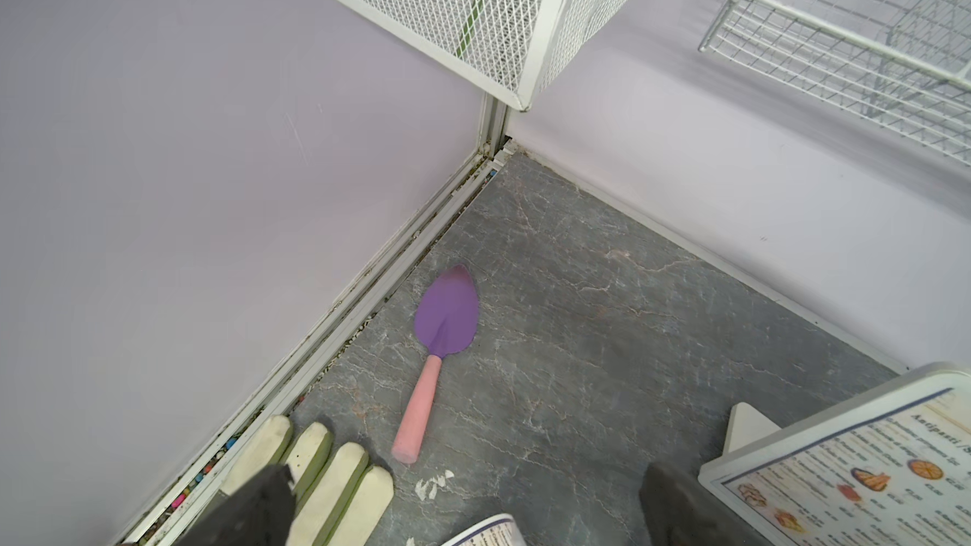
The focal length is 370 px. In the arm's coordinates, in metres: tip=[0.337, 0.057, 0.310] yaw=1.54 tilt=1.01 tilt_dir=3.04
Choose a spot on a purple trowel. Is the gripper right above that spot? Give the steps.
Purple trowel: pixel (449, 308)
Where the gripper would land: (424, 504)
Gap right in the image ≈ 0.020 m
Gap up in the image ≈ 0.188 m
Image right, in the arm's axes = (cos(yaw), sin(yaw)) = (cos(1.54), sin(1.54)) = (0.031, 1.000)
Image up, in the arm's axes = (-sin(yaw), cos(yaw)) = (-1.000, 0.031)
Move = gap right × image right + gap up × image up = 0.020 × (0.031, 1.000) + 0.188 × (-1.000, 0.031) = (-0.187, 0.026) m
New position = tip + move = (0.337, 0.057) + (-0.187, 0.026) = (0.150, 0.083) m
Length of the move = √((-0.187)² + 0.026²) = 0.189 m
Lined up (within 0.02 m)? 0.189 ≥ 0.02, so no
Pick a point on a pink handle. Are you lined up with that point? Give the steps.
Pink handle: pixel (416, 415)
Where the gripper would land: (424, 504)
Gap right in the image ≈ -0.011 m
Gap up in the image ≈ 0.070 m
Image right, in the arm's axes = (cos(yaw), sin(yaw)) = (cos(1.54), sin(1.54)) = (0.031, 1.000)
Image up, in the arm's axes = (-sin(yaw), cos(yaw)) = (-1.000, 0.031)
Move = gap right × image right + gap up × image up = -0.011 × (0.031, 1.000) + 0.070 × (-1.000, 0.031) = (-0.070, -0.009) m
New position = tip + move = (0.337, 0.057) + (-0.070, -0.009) = (0.267, 0.048) m
Length of the move = √((-0.070)² + (-0.009)²) = 0.071 m
Lined up (within 0.02 m)? 0.071 ≥ 0.02, so no
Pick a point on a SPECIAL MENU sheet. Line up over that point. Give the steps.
SPECIAL MENU sheet: pixel (870, 497)
Where the gripper would land: (424, 504)
Gap right in the image ≈ 0.345 m
Gap up in the image ≈ 0.003 m
Image right, in the arm's axes = (cos(yaw), sin(yaw)) = (cos(1.54), sin(1.54)) = (0.031, 1.000)
Image up, in the arm's axes = (-sin(yaw), cos(yaw)) = (-1.000, 0.031)
Move = gap right × image right + gap up × image up = 0.345 × (0.031, 1.000) + 0.003 × (-1.000, 0.031) = (0.008, 0.345) m
New position = tip + move = (0.337, 0.057) + (0.008, 0.345) = (0.345, 0.402) m
Length of the move = √(0.008² + 0.345²) = 0.345 m
Lined up to begin with (within 0.02 m)? 0.345 ≥ 0.02, so no
